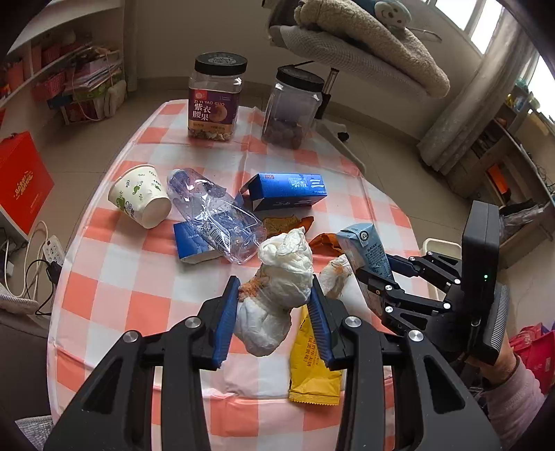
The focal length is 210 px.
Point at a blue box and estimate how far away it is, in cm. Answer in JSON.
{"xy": [288, 191], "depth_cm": 29.5}
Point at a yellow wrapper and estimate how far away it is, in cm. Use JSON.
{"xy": [312, 368], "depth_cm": 21.7}
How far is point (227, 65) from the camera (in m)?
0.265
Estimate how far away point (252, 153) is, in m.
0.396
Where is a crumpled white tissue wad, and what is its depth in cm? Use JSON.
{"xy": [283, 274], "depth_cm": 10.9}
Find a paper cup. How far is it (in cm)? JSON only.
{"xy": [141, 196], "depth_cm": 23.9}
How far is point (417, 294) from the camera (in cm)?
32.0
